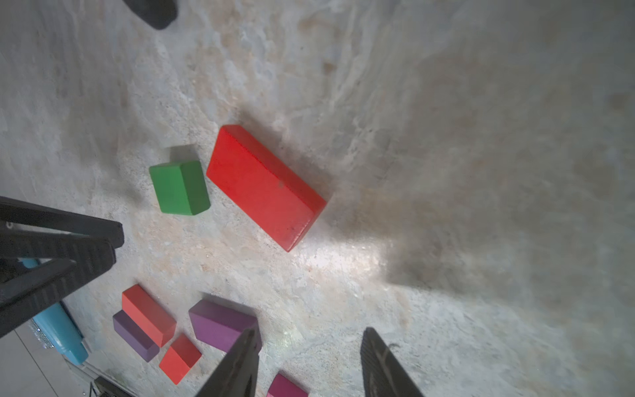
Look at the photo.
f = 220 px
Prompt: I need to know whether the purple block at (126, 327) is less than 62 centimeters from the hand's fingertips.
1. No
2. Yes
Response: 2.

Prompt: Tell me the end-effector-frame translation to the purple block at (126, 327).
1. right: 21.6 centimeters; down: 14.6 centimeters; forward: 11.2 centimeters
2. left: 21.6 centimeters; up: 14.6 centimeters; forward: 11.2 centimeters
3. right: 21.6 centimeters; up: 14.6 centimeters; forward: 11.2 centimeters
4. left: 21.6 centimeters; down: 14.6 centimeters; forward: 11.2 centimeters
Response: 4.

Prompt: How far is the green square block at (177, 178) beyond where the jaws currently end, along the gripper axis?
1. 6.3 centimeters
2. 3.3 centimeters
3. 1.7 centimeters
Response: 1.

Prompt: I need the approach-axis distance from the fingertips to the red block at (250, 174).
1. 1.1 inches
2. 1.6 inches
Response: 2.

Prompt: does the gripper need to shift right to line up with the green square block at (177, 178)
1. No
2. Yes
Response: 1.

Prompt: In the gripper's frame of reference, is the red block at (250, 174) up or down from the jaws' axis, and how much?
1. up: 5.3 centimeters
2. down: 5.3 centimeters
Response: 1.

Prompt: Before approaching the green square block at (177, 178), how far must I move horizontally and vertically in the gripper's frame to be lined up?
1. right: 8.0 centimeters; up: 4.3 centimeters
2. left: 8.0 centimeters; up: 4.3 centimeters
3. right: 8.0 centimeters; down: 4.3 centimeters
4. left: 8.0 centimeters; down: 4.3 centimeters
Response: 2.

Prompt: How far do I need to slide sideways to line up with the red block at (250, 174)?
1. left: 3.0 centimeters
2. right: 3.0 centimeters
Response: 1.

